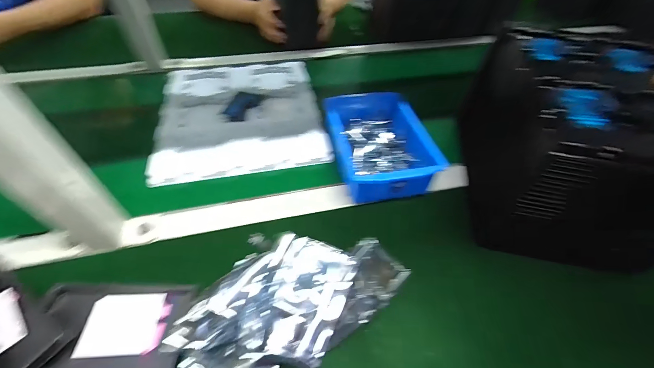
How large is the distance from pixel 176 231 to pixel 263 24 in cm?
61.5

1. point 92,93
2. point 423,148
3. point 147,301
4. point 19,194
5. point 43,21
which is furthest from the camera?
point 92,93

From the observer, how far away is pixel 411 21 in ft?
2.525

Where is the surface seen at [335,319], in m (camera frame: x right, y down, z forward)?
(0.009, 0.143, 0.308)

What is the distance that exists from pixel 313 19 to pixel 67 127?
825 millimetres

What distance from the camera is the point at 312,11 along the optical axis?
706mm

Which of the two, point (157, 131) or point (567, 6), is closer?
point (157, 131)

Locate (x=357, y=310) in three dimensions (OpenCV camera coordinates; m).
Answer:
(0.033, 0.136, 0.313)

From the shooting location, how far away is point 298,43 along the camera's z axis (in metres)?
0.738

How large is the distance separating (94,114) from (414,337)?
1.122 meters

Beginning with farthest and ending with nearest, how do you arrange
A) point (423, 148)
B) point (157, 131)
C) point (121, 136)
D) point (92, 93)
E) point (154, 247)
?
point (121, 136) > point (92, 93) > point (157, 131) > point (423, 148) > point (154, 247)

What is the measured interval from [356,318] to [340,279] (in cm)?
4.3

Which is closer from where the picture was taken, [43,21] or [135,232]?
[135,232]

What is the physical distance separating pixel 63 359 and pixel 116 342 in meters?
0.044

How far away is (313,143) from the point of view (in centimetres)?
49.8

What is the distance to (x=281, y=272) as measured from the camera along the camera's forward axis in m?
0.321

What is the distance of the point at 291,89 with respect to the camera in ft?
1.973

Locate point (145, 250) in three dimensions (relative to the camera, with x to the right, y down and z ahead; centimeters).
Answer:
(-22.9, 8.4, 36.7)

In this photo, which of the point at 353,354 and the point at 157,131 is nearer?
the point at 353,354

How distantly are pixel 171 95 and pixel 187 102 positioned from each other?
0.039 m

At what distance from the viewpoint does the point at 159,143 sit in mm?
493

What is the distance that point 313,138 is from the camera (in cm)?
50.4

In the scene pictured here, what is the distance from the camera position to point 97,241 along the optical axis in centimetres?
36.2
